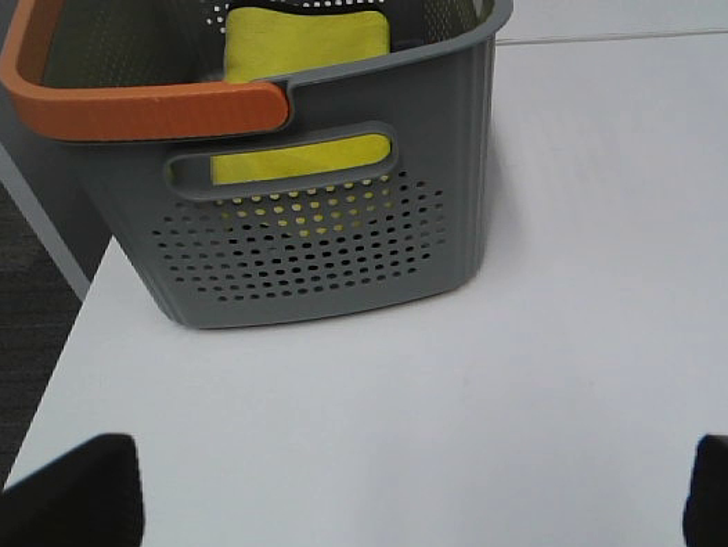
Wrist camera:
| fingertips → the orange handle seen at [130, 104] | 10.1 inches |
